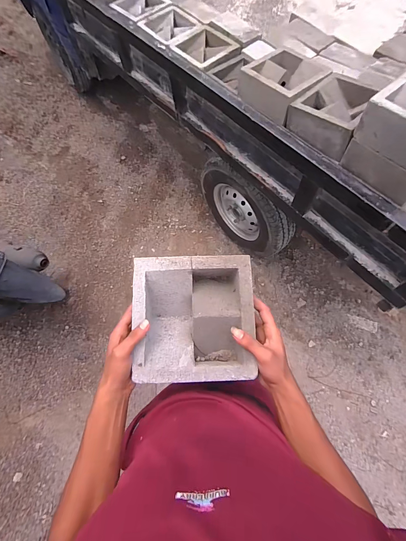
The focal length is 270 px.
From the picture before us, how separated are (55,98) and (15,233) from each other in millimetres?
1210

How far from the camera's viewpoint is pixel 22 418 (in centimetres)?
131.7

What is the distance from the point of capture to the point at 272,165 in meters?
0.994

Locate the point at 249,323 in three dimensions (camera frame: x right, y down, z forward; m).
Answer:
(0.075, 0.086, 0.445)

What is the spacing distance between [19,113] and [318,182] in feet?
7.628

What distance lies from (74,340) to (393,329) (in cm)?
172.0

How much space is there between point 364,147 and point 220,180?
0.785 m

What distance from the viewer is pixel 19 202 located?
1842mm

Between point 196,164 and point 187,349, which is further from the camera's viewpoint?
point 196,164

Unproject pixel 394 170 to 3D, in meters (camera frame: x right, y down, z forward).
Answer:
(0.461, -0.241, 0.658)

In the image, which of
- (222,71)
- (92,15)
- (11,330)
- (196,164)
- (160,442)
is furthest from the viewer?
(196,164)

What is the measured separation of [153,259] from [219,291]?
5.16 inches

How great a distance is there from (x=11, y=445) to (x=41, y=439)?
13.3cm

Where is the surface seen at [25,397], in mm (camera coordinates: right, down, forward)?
(-884, 632, 1359)

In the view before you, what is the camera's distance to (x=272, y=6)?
1.426m

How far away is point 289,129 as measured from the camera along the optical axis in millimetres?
816

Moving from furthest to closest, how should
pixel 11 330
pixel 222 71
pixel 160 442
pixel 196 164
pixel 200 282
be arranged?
pixel 196 164 > pixel 11 330 > pixel 222 71 > pixel 200 282 > pixel 160 442

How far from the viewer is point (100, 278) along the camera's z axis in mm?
1621

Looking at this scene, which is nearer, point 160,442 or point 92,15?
point 160,442

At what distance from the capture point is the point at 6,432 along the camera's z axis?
128.8 centimetres

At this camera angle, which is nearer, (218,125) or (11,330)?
(218,125)

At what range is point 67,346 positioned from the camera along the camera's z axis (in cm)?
145.9

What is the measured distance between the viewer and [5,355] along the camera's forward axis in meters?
1.444
